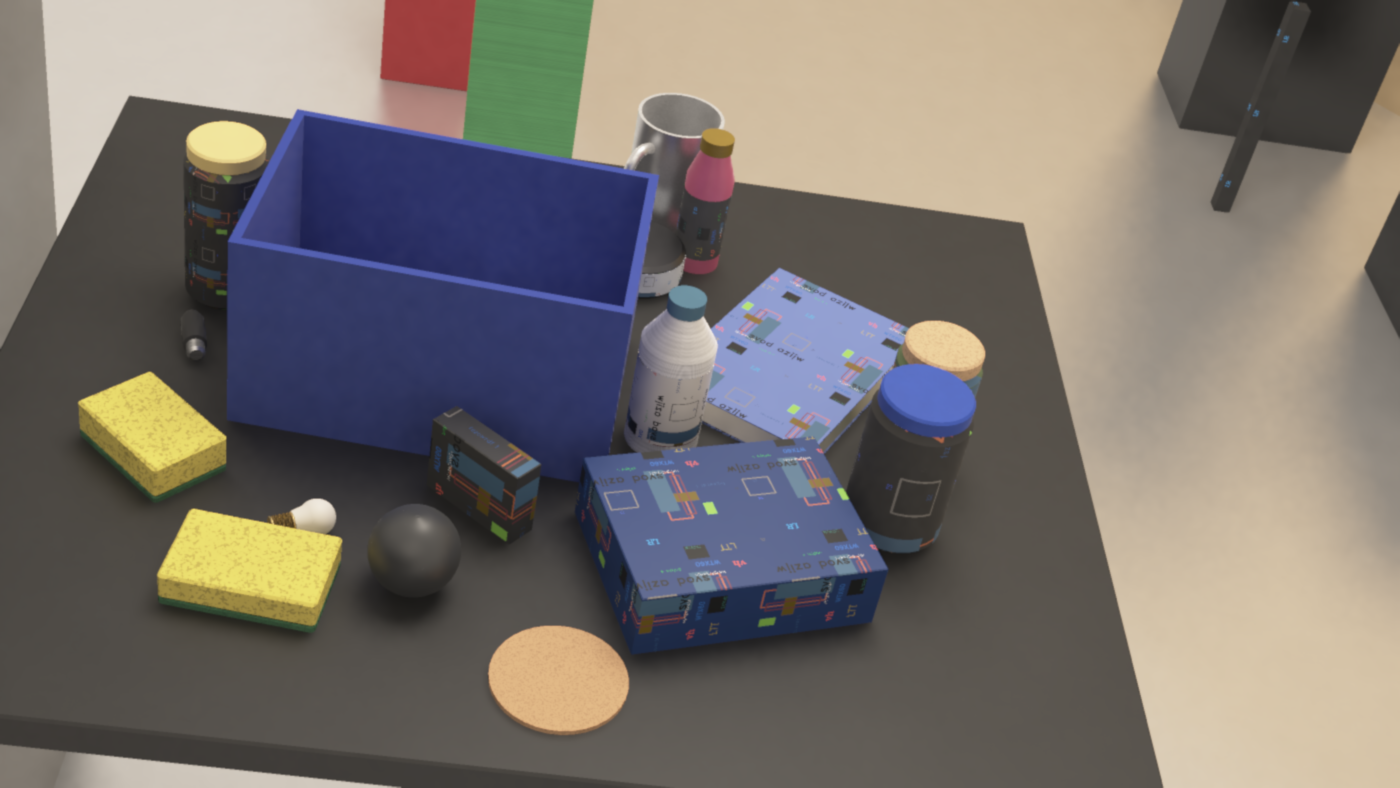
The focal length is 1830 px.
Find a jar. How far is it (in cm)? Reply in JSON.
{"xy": [911, 456], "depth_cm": 137.7}
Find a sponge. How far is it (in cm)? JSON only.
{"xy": [152, 436], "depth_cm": 136.0}
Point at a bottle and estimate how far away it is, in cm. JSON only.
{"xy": [706, 201], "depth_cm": 165.5}
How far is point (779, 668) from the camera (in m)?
1.326
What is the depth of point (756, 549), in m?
1.337
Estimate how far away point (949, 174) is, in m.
3.730
